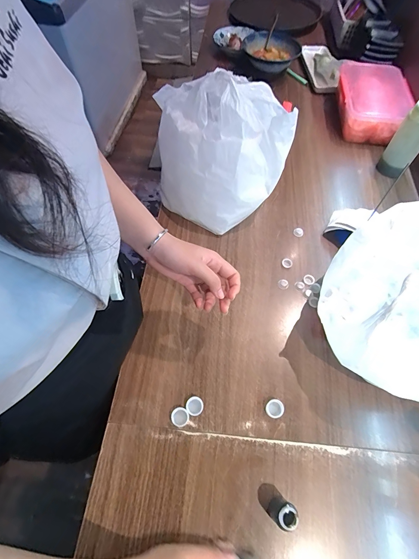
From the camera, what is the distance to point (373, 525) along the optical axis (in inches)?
14.90

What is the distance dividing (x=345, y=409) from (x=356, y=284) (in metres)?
0.205

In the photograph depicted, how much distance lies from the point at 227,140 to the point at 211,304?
0.288 meters

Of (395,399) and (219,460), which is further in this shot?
(395,399)

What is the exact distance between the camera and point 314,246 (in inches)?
24.13

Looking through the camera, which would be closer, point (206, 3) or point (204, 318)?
point (204, 318)

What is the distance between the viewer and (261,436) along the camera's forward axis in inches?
16.76

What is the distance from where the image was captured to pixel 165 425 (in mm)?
431

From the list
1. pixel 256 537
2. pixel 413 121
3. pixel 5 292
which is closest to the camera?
pixel 5 292

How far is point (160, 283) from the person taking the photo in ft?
1.818

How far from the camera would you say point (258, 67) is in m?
0.873

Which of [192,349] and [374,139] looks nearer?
[192,349]

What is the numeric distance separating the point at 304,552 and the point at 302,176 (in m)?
0.699

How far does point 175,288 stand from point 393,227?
380mm

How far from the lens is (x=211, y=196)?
0.565 m

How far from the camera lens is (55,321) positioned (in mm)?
207

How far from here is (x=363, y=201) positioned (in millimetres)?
673

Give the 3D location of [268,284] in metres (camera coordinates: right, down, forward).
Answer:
(0.114, 0.010, 0.556)

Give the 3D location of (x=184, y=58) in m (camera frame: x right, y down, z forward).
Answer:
(-0.178, -1.608, 2.180)

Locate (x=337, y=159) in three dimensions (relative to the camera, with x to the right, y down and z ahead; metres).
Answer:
(0.321, -0.298, 0.733)

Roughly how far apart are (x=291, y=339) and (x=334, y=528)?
0.259m

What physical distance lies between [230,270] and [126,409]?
26.2 cm

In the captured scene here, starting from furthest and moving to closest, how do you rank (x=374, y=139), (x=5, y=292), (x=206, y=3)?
(x=206, y=3), (x=374, y=139), (x=5, y=292)
